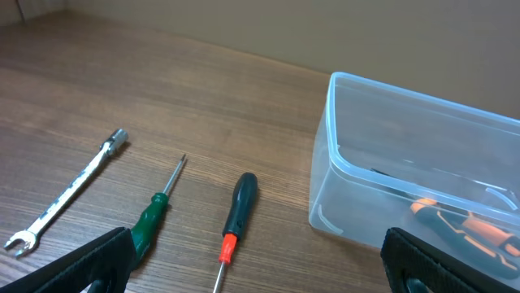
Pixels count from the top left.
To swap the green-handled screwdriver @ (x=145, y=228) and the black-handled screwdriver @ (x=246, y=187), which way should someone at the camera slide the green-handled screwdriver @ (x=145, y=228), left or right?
Right
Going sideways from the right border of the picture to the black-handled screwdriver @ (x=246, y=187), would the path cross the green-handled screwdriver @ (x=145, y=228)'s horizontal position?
No
